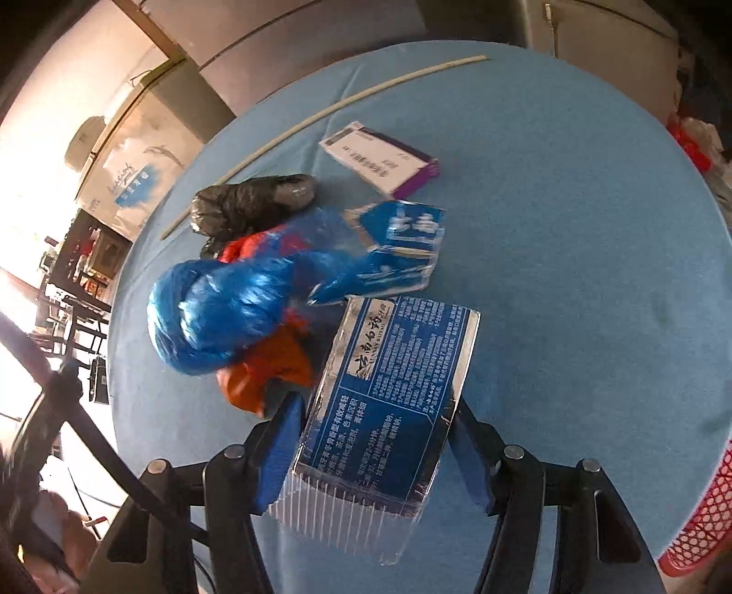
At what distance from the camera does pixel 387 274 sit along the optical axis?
0.436ft

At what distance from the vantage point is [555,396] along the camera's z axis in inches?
4.48

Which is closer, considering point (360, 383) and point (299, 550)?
point (360, 383)

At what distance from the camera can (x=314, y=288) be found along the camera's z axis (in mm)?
130

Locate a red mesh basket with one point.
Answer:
(700, 517)

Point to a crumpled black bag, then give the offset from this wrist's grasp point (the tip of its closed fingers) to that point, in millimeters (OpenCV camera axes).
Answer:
(255,197), offset (-82, -124, 45)

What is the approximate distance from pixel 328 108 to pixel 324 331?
0.989 ft

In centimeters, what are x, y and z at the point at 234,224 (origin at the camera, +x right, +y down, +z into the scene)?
(-10.0, -7.1, 18.1)

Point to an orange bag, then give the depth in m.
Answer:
(269, 370), 0.142 m

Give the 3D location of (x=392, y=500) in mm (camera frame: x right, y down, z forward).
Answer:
(8, 63, 86)

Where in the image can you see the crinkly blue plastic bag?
[214, 315]

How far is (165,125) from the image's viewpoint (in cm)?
61.2

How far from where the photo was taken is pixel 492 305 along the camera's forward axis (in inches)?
5.55

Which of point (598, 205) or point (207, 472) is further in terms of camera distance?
point (598, 205)

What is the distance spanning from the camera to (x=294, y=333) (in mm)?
150

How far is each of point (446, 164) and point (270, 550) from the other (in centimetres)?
30.2

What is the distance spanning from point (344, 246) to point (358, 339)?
2.06 inches

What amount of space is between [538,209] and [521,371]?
104 millimetres

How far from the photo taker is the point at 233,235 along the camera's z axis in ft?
0.60

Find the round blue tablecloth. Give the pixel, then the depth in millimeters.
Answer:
[572,229], 136 millimeters

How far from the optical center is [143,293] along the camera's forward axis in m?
0.30

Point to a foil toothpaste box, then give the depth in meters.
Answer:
(394, 389), 0.098 meters

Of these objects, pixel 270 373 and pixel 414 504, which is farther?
pixel 270 373
